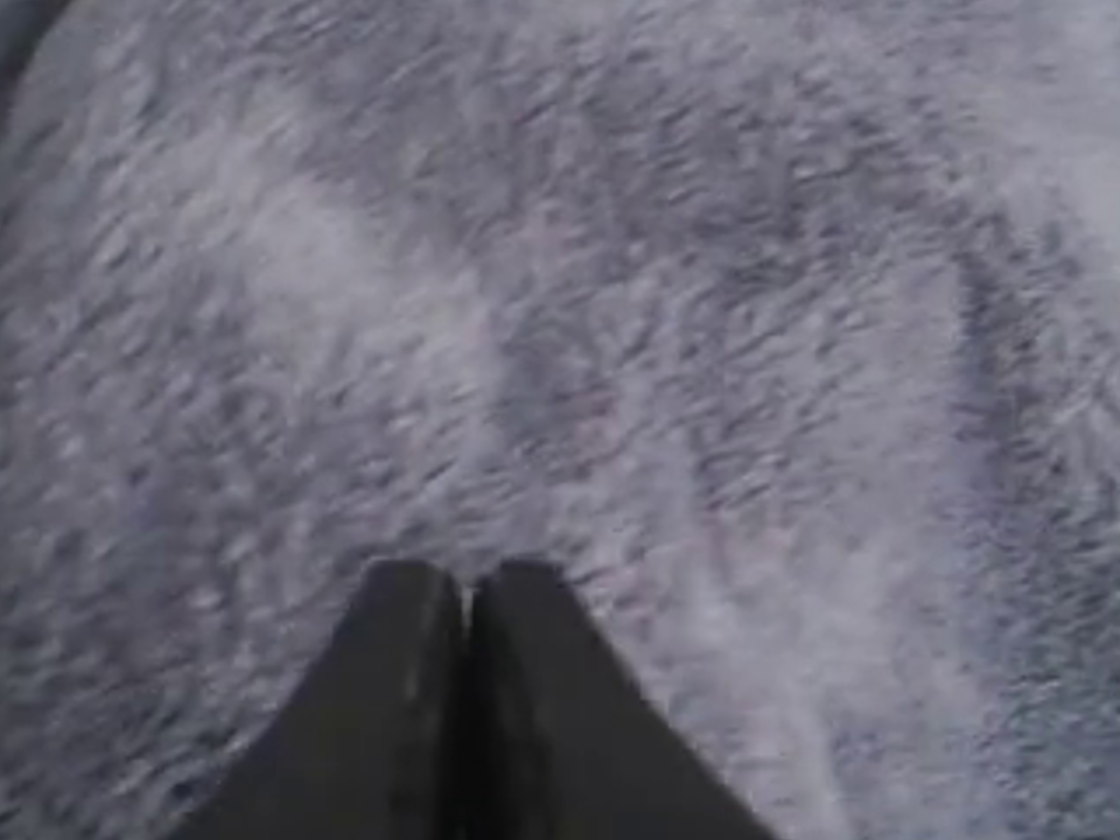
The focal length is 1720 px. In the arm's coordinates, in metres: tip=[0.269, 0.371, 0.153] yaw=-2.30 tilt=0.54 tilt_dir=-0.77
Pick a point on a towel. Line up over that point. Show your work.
Towel: at (589, 47)
Spot straight below the gripper: (403, 687)
Gap right in the image ≈ 0.017 m
Gap up in the image ≈ 0.074 m
Image right, in the arm's axes = (cos(yaw), sin(yaw)) = (cos(-2.30), sin(-2.30)) = (-0.666, -0.746)
Image up, in the arm's axes = (-sin(yaw), cos(yaw)) = (0.746, -0.666)
Move = gap right × image right + gap up × image up = 0.017 × (-0.666, -0.746) + 0.074 × (0.746, -0.666) = (0.044, -0.062) m
Target = tip + move = (0.269, 0.371) + (0.044, -0.062) = (0.313, 0.309) m
Length of the move = √(0.044² + (-0.062)²) = 0.076 m
Lined up before the move (within 0.02 m)? 0.076 ≥ 0.02, so no
